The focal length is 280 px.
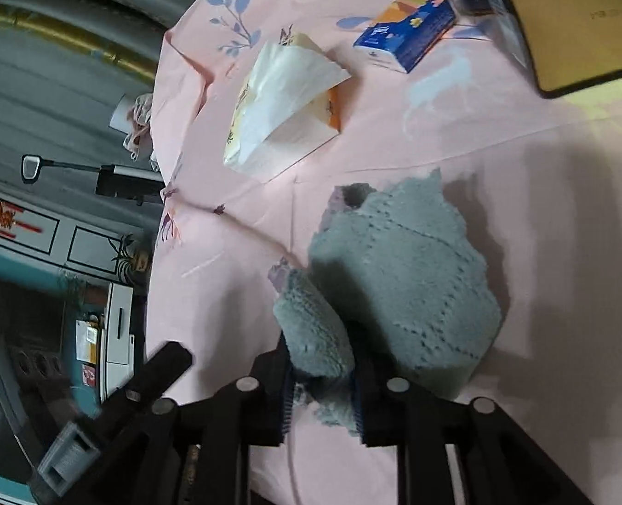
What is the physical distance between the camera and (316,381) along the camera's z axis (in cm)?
8.8

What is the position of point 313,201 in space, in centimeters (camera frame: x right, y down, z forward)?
(0.1, -3.4, 18.9)

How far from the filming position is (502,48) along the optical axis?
0.357 feet

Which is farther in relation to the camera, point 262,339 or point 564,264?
point 262,339

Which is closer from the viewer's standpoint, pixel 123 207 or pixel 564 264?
pixel 564 264

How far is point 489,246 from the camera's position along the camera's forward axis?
101mm

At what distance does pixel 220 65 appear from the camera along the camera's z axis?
52.1 centimetres

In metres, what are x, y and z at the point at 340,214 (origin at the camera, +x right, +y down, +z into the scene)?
(0.011, -0.015, 0.109)

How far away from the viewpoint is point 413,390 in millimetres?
69

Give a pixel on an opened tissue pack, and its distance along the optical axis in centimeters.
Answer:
(286,102), 16.0 centimeters

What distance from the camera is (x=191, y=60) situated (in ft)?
1.685

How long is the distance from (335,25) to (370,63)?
104mm

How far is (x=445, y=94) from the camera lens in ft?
0.442

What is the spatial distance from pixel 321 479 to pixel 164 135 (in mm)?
739

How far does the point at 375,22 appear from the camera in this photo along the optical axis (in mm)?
159

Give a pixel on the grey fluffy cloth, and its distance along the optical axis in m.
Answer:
(404,291), 0.088 m

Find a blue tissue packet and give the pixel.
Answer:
(404, 38)

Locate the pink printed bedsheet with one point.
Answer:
(576, 235)

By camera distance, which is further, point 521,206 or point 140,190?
point 140,190

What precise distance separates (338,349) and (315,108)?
0.158m

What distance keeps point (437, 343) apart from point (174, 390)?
30.2 cm
